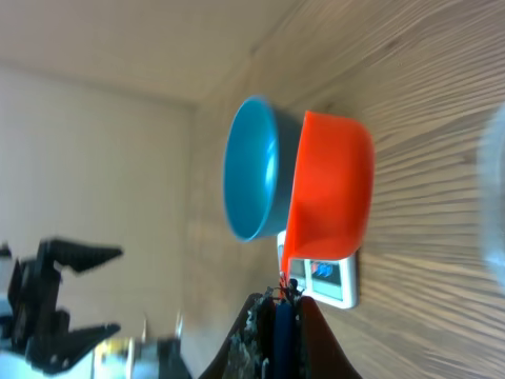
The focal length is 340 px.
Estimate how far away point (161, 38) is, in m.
0.70
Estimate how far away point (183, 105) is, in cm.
108.7
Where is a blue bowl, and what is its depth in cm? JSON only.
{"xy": [263, 143], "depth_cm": 46.5}
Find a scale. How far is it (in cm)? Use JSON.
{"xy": [326, 277], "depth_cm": 38.7}
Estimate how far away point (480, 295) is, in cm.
24.8
